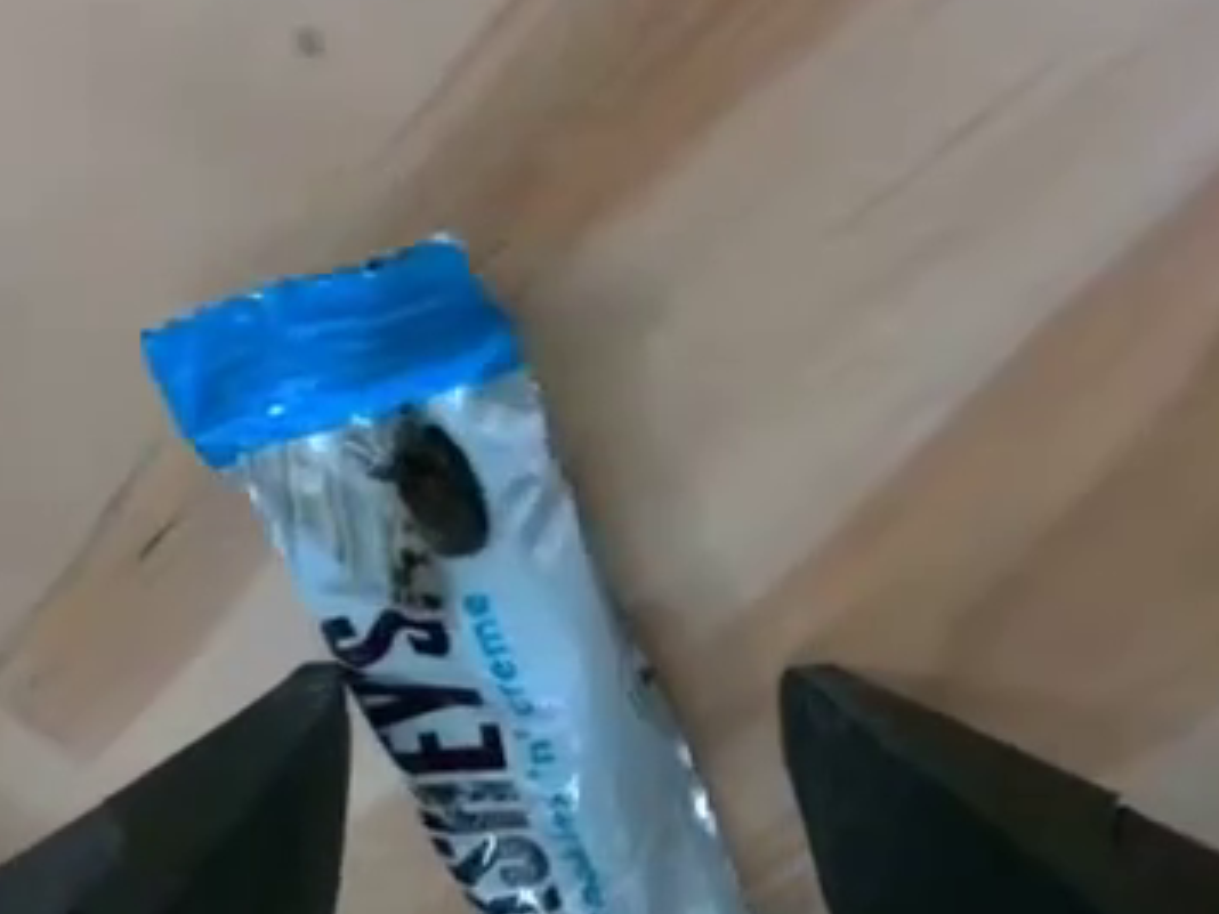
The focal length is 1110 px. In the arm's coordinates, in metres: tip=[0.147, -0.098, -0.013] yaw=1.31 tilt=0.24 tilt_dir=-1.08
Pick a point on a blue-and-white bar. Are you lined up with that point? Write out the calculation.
Blue-and-white bar: pixel (477, 686)
Where the gripper would land: (581, 709)
Offset right in the picture ~ -0.008 m
Offset up in the picture ~ 0.010 m
Picture right, in the arm's axes = (cos(yaw), sin(yaw)) = (cos(1.31), sin(1.31)) = (0.258, 0.966)
Picture up, in the arm's axes = (-sin(yaw), cos(yaw)) = (-0.966, 0.258)
Move = offset right * picture right + offset up * picture up = -0.008 * (0.258, 0.966) + 0.010 * (-0.966, 0.258) = (-0.012, -0.005) m
Goal = tip + move = (0.147, -0.098) + (-0.012, -0.005) = (0.135, -0.103) m
Length of the move = sqrt((-0.012)**2 + (-0.005)**2) = 0.013 m
Lined up (within 0.02 m)? 0.013 < 0.02, so yes
